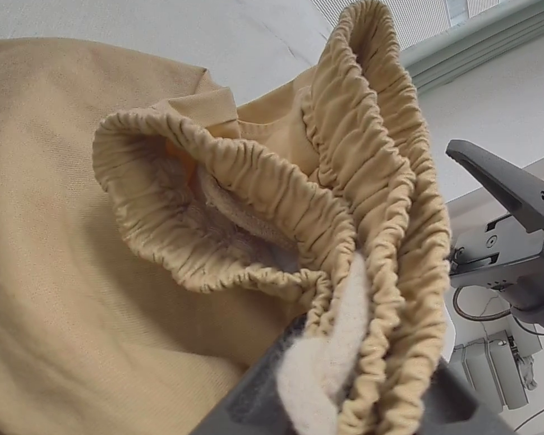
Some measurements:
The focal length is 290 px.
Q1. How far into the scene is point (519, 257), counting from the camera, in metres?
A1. About 0.133 m

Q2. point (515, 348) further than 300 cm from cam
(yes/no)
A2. No

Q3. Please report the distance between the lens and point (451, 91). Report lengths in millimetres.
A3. About 1559 mm

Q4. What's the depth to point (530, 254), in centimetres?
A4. About 12.4 cm

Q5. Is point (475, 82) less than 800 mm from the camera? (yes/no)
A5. No

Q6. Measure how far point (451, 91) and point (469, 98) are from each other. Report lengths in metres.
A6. About 0.133 m

